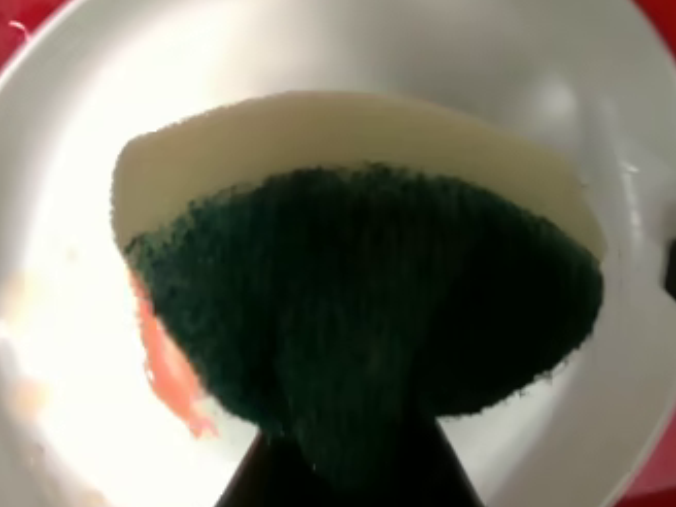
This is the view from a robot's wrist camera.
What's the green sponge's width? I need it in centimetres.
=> 3.7
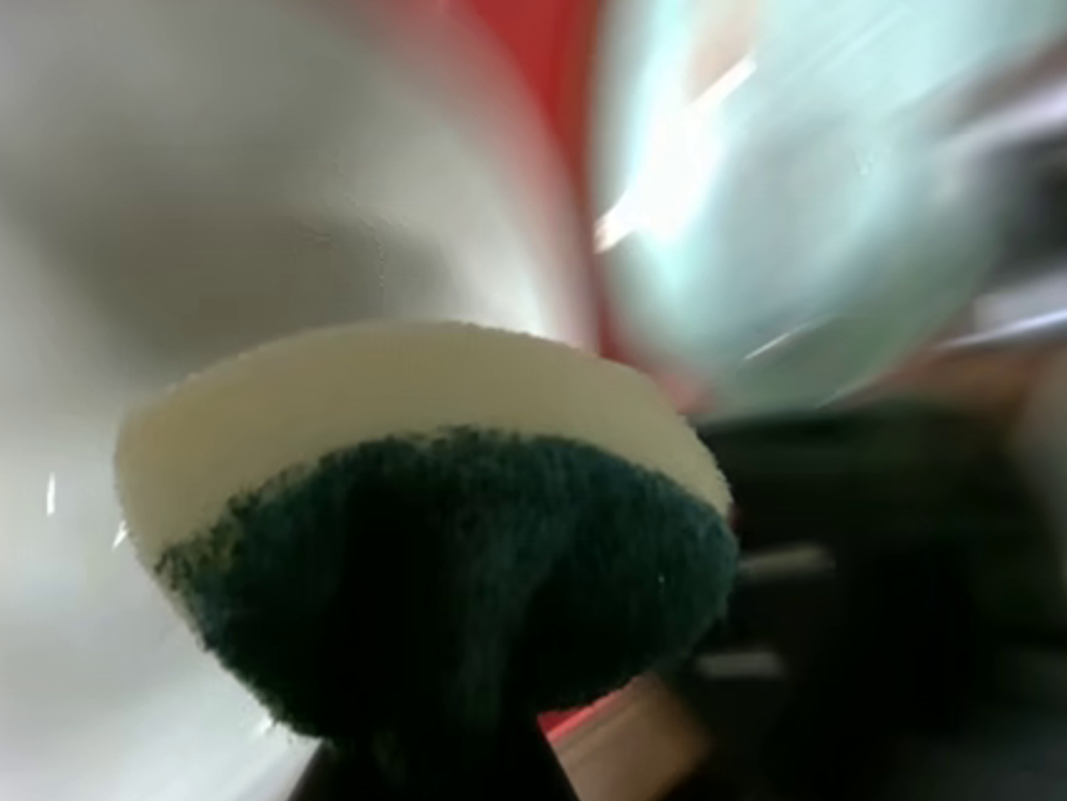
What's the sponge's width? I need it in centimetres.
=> 5.1
